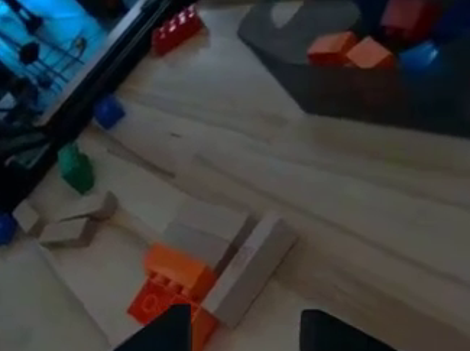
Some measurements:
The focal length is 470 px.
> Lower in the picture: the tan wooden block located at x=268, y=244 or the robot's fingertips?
the robot's fingertips
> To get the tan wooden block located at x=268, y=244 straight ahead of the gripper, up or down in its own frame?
down
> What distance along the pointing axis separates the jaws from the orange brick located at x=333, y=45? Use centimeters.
27.8 cm
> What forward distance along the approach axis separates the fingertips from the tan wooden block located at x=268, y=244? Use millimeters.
187 mm
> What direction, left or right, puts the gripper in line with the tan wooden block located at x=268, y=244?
right
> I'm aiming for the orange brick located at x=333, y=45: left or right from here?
right
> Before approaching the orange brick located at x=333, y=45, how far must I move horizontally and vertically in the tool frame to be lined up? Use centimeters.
right 8.2 cm, up 7.0 cm
